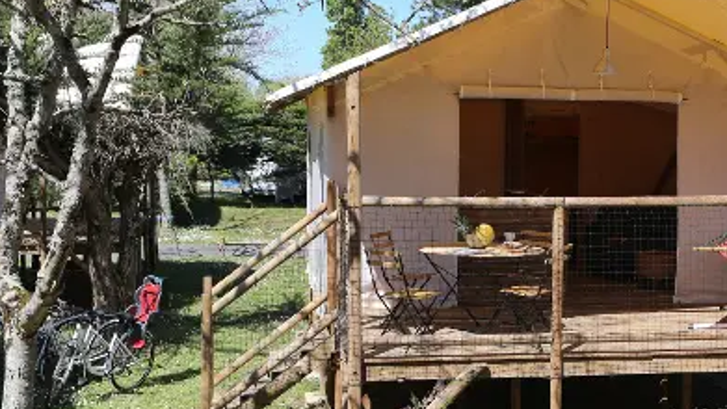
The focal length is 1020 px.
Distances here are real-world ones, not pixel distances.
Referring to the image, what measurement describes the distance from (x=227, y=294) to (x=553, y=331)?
107 inches

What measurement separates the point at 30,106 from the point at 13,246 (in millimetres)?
8323

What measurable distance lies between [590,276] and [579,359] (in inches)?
157

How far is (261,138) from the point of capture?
3576cm

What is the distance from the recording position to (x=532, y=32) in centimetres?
974

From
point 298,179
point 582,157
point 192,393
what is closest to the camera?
point 192,393

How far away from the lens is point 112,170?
49.5 ft

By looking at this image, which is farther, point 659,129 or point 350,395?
point 659,129

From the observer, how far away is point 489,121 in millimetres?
12925

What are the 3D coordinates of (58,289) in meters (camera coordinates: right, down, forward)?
(-1.82, 0.51, 6.18)

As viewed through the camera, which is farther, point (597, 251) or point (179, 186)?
point (179, 186)

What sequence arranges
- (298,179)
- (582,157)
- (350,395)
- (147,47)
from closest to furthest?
(350,395) → (582,157) → (147,47) → (298,179)

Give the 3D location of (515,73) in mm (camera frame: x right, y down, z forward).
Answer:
(1463, -1256, 9768)

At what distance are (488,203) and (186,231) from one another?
2229cm

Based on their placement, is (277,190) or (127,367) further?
(277,190)

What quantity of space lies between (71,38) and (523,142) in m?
7.85

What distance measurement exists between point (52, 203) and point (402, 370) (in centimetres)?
1243

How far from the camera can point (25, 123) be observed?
6416 mm

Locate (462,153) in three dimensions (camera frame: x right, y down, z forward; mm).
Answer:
(1254, -649, 12954)

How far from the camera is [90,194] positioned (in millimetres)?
13687

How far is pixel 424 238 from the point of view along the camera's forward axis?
31.8ft

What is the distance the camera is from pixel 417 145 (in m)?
9.57

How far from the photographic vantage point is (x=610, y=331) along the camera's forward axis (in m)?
8.43
